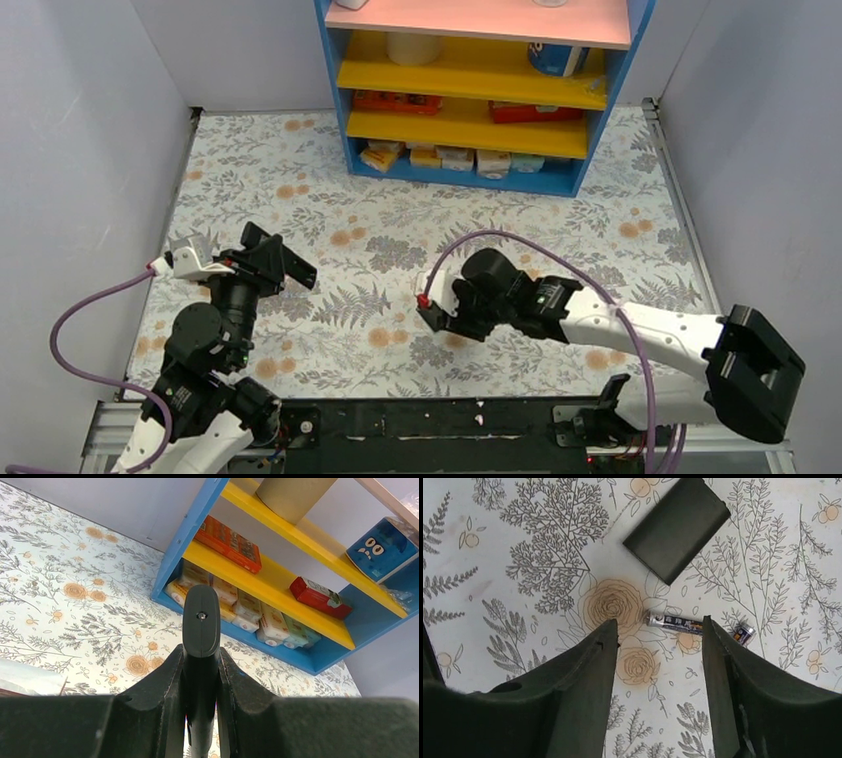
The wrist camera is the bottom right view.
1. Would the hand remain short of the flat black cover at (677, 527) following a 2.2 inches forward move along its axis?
Yes
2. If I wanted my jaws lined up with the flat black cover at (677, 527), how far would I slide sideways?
0.4 inches right
